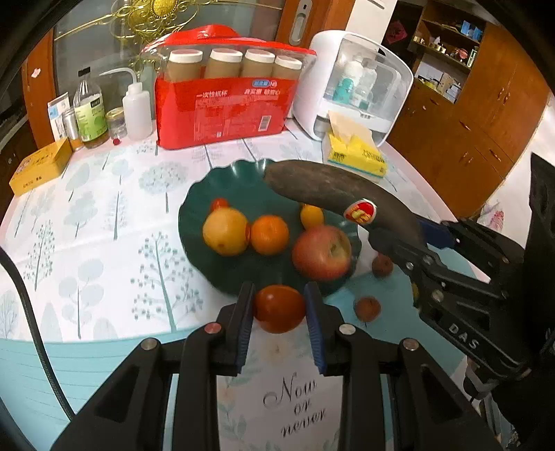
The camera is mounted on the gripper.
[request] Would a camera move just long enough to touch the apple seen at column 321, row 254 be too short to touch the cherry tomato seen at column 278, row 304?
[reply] no
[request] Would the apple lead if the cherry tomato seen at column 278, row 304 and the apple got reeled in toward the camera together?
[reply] no
